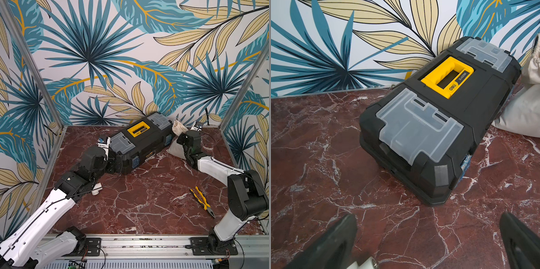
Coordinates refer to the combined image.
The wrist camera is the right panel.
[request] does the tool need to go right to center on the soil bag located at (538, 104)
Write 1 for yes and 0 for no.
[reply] 1
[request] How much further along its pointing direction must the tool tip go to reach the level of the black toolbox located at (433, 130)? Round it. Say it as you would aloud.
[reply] Sixteen centimetres
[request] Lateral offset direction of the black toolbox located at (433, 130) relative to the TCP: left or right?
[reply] Right
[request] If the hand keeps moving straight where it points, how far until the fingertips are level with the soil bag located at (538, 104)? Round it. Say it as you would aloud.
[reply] Thirty-one centimetres
